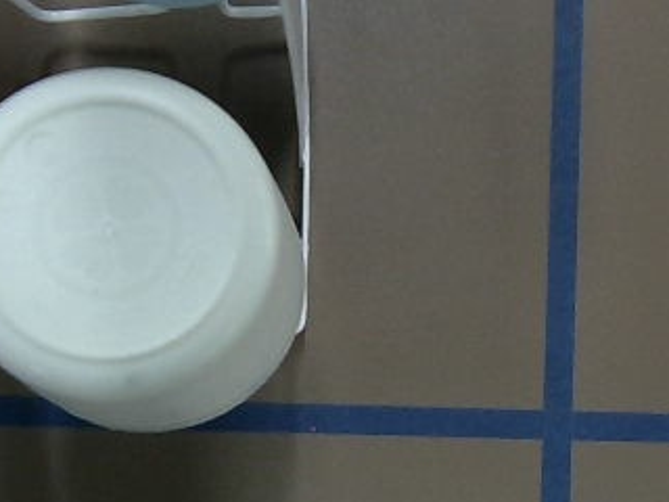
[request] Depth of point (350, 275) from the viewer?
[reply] about 32 cm
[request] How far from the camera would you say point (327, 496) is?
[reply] about 32 cm
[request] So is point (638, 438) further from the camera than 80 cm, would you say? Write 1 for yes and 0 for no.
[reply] 0
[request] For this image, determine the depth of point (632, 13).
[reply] about 33 cm
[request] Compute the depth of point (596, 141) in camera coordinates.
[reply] about 33 cm
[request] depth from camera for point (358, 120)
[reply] about 33 cm
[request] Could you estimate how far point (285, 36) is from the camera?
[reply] about 33 cm
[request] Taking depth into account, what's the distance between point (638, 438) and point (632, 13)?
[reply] about 14 cm
